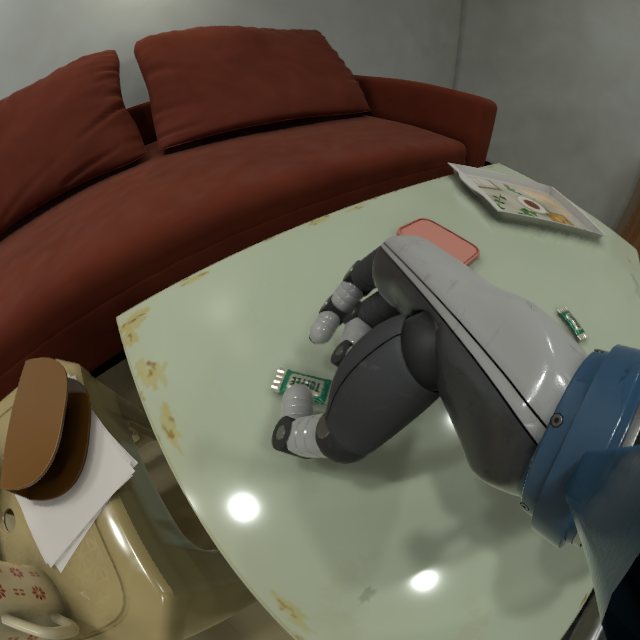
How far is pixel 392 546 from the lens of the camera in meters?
0.16

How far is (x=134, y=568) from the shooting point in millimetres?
136

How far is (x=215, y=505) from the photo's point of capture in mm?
184

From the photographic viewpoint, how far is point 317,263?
37.5cm

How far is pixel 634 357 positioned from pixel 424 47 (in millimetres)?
2421

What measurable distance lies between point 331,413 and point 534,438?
0.286 ft

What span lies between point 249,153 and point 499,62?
2.32 metres

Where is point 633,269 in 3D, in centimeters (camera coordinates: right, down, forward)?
(82.4, -13.3, 42.4)

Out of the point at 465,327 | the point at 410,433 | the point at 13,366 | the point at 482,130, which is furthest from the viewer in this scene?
the point at 482,130

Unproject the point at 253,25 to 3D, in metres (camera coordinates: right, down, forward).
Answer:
(-0.301, -1.334, 0.791)

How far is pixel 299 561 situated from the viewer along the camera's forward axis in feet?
0.52

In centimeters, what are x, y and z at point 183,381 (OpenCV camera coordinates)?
(-13.4, 6.1, 25.8)

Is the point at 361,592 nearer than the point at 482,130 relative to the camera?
Yes

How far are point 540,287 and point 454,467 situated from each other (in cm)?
32.4

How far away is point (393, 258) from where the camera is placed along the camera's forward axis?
0.14m

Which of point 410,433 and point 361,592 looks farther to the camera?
point 410,433

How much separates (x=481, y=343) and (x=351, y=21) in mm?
1893

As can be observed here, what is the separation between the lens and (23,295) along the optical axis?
0.921ft

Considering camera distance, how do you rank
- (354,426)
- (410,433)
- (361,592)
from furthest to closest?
1. (410,433)
2. (361,592)
3. (354,426)

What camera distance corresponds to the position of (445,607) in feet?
0.41

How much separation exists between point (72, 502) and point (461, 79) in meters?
2.97

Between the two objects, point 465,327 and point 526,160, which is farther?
point 526,160

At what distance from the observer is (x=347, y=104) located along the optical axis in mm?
852
